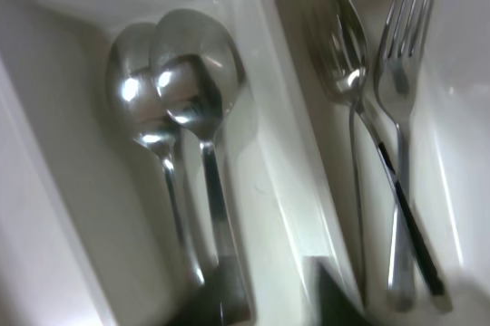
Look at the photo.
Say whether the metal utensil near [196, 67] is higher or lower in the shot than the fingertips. The metal utensil near [196, 67] is higher in the shot.
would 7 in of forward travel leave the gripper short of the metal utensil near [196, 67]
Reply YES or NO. NO
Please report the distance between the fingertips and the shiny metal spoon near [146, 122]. approx 9.6 cm
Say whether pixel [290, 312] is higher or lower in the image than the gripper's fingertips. In the image, pixel [290, 312] appears lower than the gripper's fingertips.
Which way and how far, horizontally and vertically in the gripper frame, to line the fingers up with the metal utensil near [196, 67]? Move the gripper 3.6 cm to the left and 5.3 cm up.
